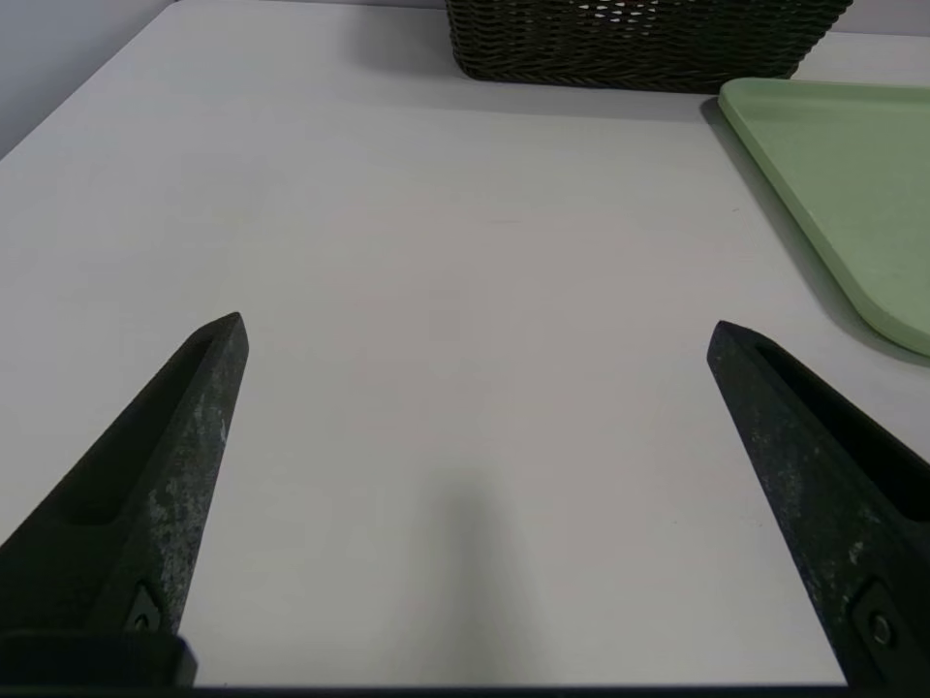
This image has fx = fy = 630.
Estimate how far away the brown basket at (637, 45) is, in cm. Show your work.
Physical span ≈ 23.4 cm
Opposite edges: (453, 46), (812, 46)
Span in pixels = 812 - 453 = 359 px
Distance from the camera = focal length × physical span / span in pixels = 630 × 23.4 / 359 = 41.1 cm
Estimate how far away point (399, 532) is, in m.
0.189
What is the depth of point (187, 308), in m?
0.257
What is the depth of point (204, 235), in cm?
29.5
